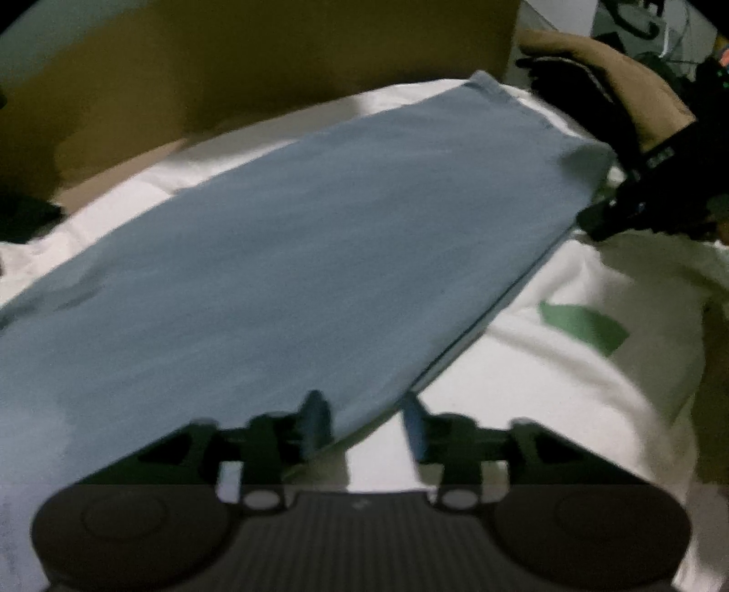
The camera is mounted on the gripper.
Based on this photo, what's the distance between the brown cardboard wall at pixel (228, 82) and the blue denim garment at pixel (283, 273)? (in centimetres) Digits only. 32.5
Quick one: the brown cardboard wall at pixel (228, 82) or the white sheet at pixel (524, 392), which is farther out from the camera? brown cardboard wall
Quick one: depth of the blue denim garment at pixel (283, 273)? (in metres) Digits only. 0.204
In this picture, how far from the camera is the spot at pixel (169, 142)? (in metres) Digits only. 0.353
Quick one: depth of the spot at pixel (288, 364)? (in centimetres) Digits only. 17.8
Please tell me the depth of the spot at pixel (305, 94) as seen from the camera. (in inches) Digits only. 14.8
